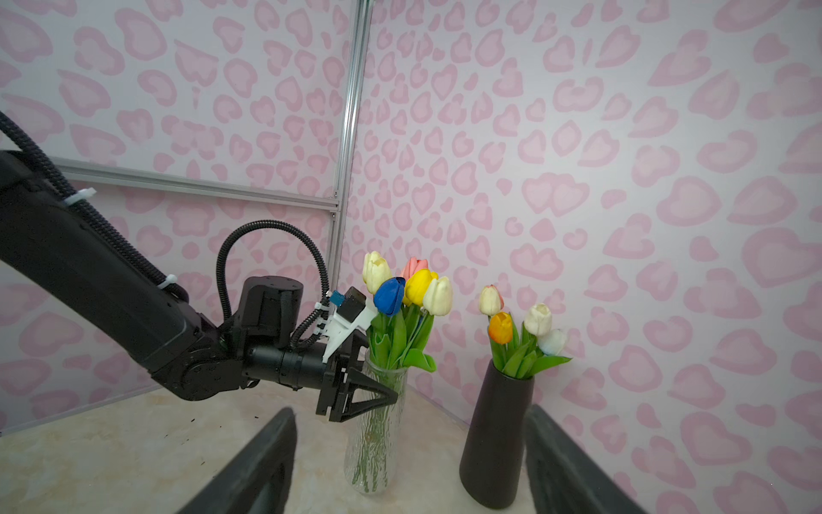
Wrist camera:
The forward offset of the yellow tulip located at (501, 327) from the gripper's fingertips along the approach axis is 24.7 cm.
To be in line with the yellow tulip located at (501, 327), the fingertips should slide 12.9 cm to the right.
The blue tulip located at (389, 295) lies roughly 24.1 cm from the fingertips.
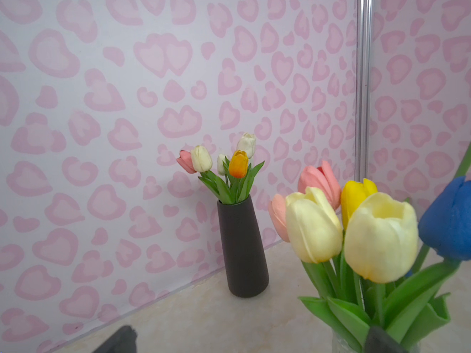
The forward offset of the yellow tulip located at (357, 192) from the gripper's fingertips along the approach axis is 11.0 cm.
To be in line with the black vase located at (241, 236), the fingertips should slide 0.8 cm to the left.
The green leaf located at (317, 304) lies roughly 7.3 cm from the fingertips.
